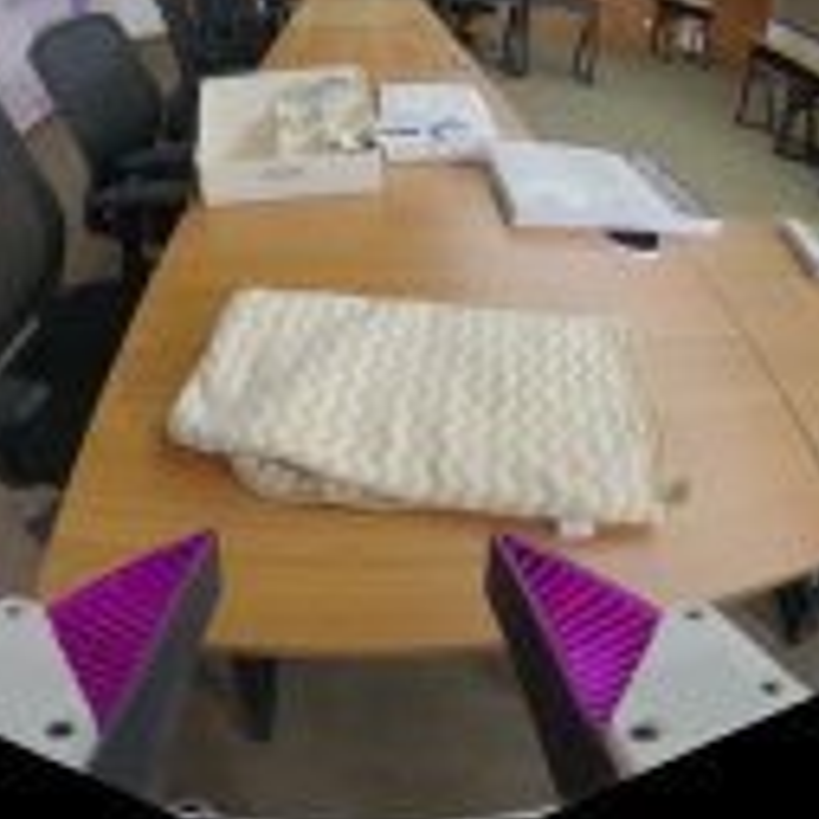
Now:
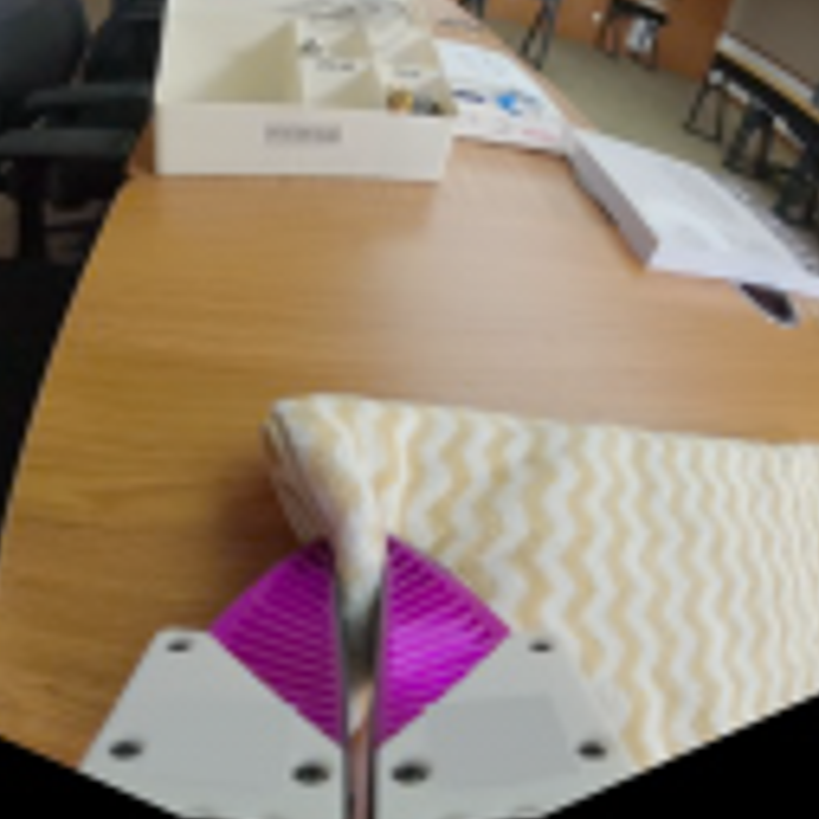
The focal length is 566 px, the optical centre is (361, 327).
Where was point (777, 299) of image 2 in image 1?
[645, 239]
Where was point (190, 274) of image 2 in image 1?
[217, 252]
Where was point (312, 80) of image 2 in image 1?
[288, 140]
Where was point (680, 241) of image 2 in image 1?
[540, 205]
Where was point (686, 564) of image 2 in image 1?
[438, 360]
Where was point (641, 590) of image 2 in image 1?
[400, 366]
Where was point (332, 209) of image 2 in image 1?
[301, 214]
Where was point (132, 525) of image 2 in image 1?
[176, 347]
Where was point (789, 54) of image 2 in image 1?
out of view
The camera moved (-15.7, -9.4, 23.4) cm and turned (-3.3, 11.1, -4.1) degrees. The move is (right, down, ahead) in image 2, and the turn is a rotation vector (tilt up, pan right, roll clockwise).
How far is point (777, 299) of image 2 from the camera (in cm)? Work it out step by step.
Match in image 1: (645, 239)
Lens distortion: too large to triangulate
Estimated depth ≈ 40.7 cm
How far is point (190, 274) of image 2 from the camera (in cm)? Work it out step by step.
Match in image 1: (217, 252)
Lens distortion: small
Without the rotation = (217, 252) rotated by (3.3, -11.1, 4.1) degrees = (98, 197)
Disparity in x = 98 - 190 = -92 px
Pixels from centre = 98 - 361 = -263 px
Depth = (focal length * move right - pixels from centre * move ahead) / disparity = (566 * (-15.7) - (-263) * 23.4) / (-92) = (-8886.2 - (-6154.2)) / (-92) = -2732 / (-92) = 29.7 cm
